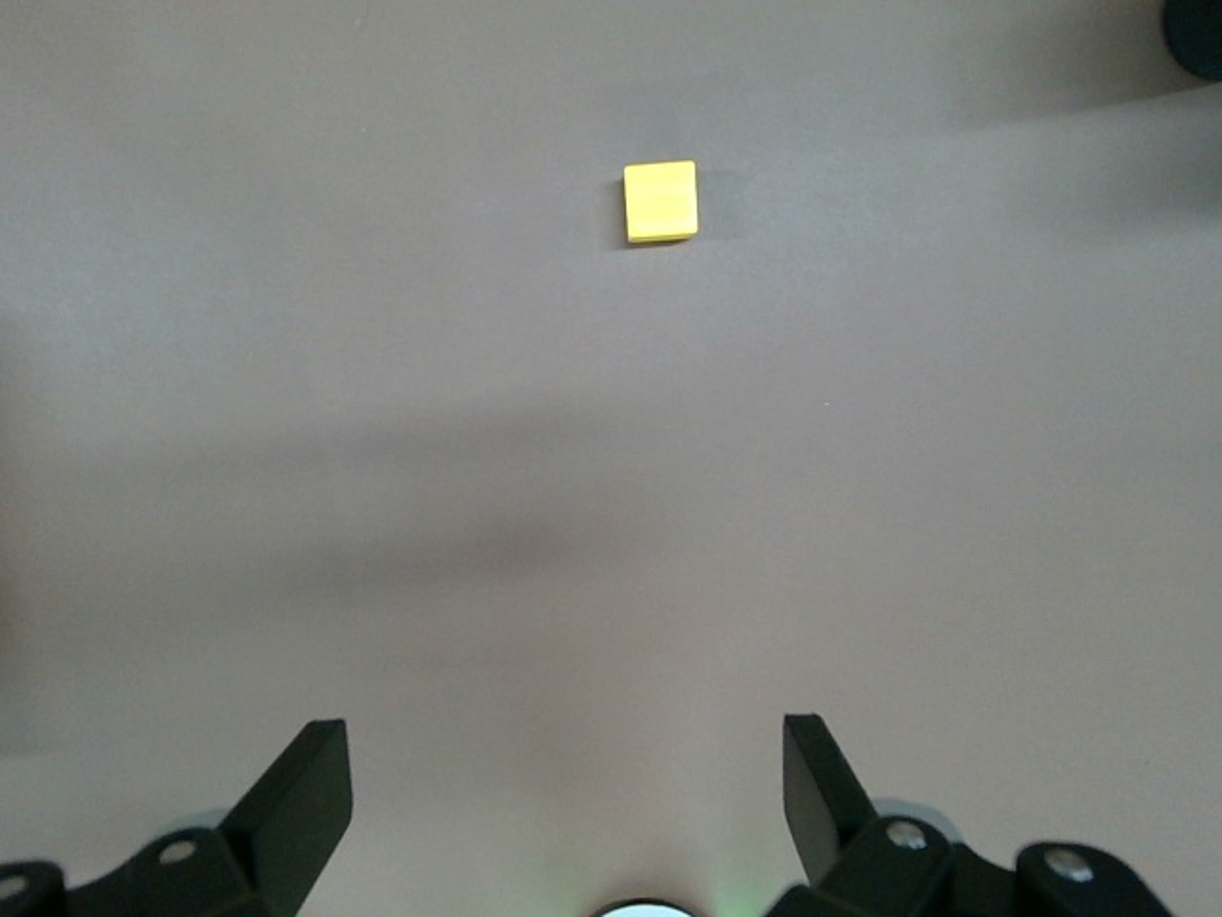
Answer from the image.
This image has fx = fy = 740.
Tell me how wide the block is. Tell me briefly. 5.2 centimeters wide.
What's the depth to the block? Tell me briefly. The camera is 51.9 centimeters from the block.
